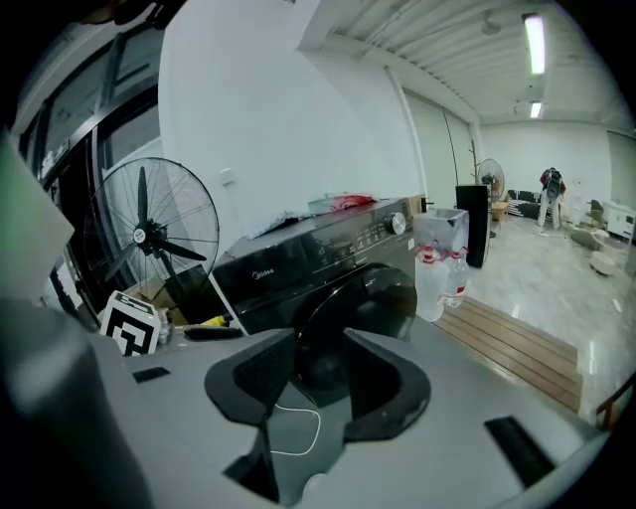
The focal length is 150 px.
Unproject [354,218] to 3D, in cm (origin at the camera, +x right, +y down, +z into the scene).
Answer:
(8.3, -8.8, 34.5)

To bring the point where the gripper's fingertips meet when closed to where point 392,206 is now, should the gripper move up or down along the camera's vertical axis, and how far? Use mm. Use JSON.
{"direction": "up", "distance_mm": 191}

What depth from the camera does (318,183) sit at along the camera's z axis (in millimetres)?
1006

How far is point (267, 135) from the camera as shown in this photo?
79.8 centimetres

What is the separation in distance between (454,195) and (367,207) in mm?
2960

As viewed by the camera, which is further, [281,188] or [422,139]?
[422,139]

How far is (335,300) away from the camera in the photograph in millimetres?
337

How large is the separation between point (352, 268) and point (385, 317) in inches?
7.98

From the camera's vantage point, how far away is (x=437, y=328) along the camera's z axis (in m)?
0.810

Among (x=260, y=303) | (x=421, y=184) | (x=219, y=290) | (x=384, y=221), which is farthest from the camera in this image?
(x=421, y=184)

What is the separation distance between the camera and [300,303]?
1.120 feet

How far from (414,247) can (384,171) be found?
1069 millimetres

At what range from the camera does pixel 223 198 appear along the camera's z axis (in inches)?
31.46

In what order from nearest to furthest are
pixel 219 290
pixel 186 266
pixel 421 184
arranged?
1. pixel 186 266
2. pixel 219 290
3. pixel 421 184

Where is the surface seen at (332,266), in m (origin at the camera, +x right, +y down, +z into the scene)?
(0.030, 0.027, 0.347)

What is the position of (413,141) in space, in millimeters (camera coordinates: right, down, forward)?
(1059, -1274, 1278)

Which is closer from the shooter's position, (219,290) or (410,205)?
(219,290)

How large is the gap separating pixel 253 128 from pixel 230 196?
1.555ft

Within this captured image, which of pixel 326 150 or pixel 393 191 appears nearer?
pixel 326 150

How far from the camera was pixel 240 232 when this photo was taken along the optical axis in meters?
0.885

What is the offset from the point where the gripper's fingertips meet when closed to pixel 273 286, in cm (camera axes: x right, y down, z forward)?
(-9.1, 1.5, 20.6)

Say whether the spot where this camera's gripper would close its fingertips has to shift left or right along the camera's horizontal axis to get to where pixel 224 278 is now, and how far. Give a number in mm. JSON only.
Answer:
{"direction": "left", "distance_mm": 187}

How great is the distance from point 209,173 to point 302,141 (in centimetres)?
64.6

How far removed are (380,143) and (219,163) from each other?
131.3cm

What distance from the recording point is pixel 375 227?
37.3cm

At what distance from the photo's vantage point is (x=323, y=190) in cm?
103.3

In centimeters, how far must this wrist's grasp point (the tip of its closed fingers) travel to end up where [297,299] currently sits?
24.0
